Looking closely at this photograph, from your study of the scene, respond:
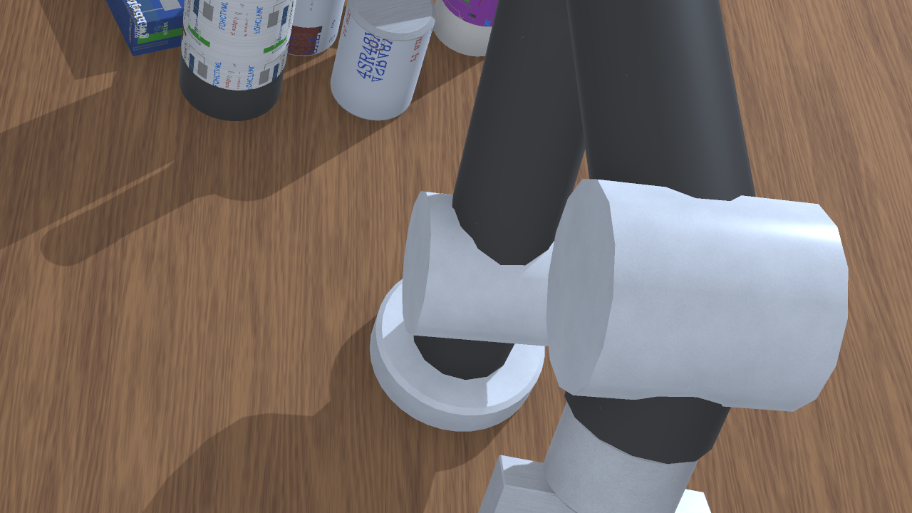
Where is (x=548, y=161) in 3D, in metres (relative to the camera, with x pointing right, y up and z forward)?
(0.059, 0.060, 0.806)

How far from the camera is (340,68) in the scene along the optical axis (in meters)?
1.087

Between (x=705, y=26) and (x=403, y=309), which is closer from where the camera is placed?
(x=705, y=26)

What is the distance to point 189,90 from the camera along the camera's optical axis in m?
1.070

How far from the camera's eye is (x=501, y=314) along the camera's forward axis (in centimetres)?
85.9

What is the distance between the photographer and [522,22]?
76.1cm

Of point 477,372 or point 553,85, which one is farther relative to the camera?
point 477,372

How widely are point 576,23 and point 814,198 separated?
604mm

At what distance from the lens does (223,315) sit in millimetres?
975

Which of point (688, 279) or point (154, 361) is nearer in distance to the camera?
point (688, 279)

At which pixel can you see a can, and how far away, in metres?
[381, 55], 1.046 metres

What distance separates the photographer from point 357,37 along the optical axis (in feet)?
3.420

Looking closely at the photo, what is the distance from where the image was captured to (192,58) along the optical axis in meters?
1.038

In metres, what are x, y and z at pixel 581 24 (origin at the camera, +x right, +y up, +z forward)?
(0.064, 0.118, 0.646)

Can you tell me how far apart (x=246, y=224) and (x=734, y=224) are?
545mm

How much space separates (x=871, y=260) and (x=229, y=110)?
0.590 meters

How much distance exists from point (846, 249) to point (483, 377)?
15.94 inches

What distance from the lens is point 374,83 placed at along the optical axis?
3.519ft
